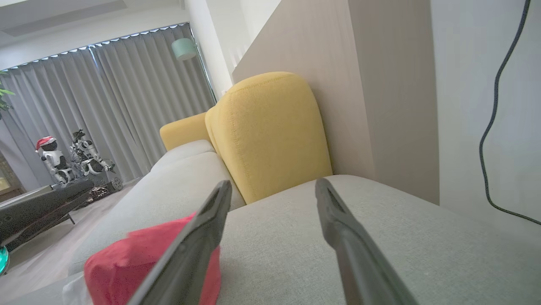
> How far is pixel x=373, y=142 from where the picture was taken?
Around 534 millimeters
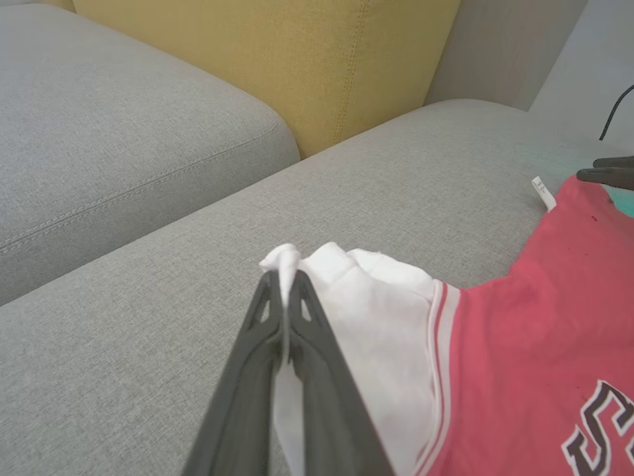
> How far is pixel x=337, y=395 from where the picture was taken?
Around 64 millimeters
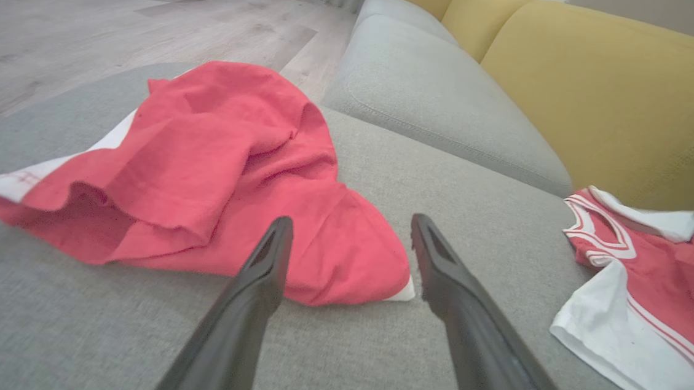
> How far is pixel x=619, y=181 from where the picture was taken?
Around 580 millimeters
